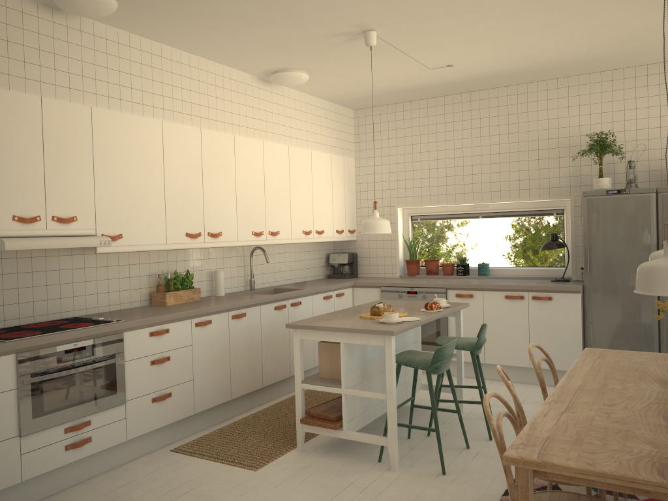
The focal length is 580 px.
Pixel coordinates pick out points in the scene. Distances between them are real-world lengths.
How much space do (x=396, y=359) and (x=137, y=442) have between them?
1.80 meters

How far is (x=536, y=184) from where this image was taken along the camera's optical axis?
5.77 metres

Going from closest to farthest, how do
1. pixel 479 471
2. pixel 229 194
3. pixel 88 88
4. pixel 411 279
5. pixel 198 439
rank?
pixel 479 471
pixel 88 88
pixel 198 439
pixel 229 194
pixel 411 279

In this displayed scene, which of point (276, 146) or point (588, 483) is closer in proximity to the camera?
point (588, 483)

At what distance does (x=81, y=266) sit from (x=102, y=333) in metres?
0.72

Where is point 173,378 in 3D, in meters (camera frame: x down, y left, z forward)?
(0.92, 1.12, 4.04)

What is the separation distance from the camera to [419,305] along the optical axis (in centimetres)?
457

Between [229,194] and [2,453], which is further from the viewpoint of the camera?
[229,194]

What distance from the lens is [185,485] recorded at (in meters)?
3.40

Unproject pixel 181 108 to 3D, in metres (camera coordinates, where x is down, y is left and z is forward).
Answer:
(-1.06, 1.18, 4.45)

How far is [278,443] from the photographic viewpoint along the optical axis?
4.00 metres

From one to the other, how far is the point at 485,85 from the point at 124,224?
3782mm

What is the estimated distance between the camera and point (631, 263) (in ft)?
16.0

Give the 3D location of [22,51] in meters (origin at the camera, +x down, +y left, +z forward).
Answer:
(-1.14, 1.82, 3.38)

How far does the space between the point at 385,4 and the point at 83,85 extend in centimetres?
201

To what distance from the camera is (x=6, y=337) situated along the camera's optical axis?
317 cm

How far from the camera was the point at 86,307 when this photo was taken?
4.09 m

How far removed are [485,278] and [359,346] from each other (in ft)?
8.59

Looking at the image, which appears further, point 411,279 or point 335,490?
point 411,279

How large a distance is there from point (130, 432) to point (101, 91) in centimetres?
224

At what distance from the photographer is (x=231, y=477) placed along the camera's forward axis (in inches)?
137

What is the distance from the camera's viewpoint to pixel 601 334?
503cm

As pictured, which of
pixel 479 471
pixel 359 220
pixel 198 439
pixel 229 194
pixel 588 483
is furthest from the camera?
pixel 359 220
